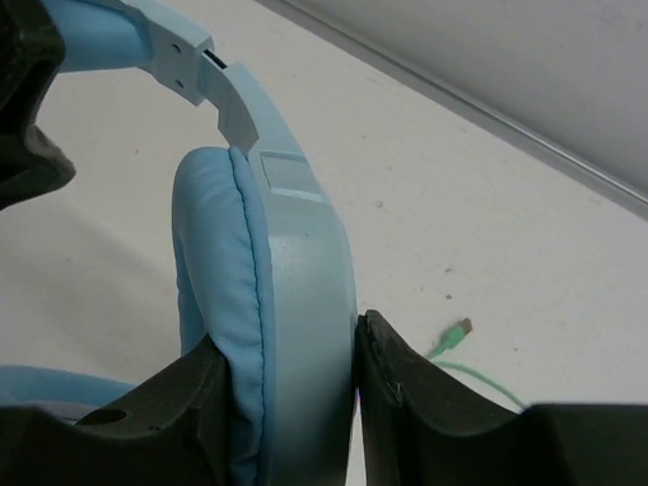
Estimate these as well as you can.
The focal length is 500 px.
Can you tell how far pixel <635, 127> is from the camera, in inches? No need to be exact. Somewhere near 21 inches.
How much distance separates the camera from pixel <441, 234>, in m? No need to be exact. It's about 0.47 meters away.
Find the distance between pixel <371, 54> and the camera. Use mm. It's 605 millimeters away.
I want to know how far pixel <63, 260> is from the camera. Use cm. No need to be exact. 40 centimeters or so.
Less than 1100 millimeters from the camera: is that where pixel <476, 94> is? Yes.
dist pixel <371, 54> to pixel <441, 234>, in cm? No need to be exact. 26 centimeters
